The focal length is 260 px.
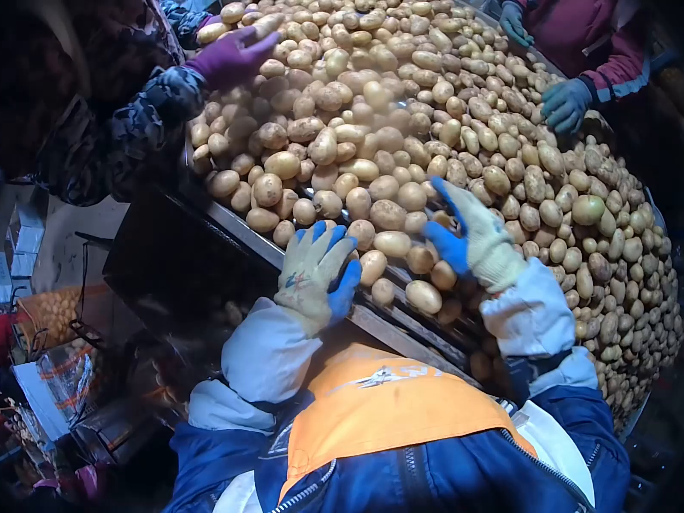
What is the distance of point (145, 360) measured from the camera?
54.0cm

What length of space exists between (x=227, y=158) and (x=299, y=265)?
0.260 m

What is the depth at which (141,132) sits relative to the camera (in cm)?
22.6

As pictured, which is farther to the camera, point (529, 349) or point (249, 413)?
point (249, 413)

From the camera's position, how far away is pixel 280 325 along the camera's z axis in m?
0.312

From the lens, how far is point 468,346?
0.445 metres

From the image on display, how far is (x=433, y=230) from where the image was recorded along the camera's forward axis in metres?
0.337

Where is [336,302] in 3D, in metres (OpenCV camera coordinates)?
(-0.008, 0.061, 0.346)

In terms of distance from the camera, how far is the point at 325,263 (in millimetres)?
339

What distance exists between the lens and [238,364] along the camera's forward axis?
0.951 ft

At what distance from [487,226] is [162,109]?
43.7 centimetres

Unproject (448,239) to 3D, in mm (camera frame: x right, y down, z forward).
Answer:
(138, -21, 321)

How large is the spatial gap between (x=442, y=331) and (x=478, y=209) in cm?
24.6

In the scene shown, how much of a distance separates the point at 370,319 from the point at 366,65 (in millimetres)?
520

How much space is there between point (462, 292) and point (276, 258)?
1.096 feet

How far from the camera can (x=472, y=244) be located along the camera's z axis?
29.2 centimetres

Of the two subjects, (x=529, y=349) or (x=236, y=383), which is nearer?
(x=529, y=349)

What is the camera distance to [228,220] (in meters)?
0.400

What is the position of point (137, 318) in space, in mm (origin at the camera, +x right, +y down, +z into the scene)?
(-407, 127, 397)

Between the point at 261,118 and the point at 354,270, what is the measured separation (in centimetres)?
31.8
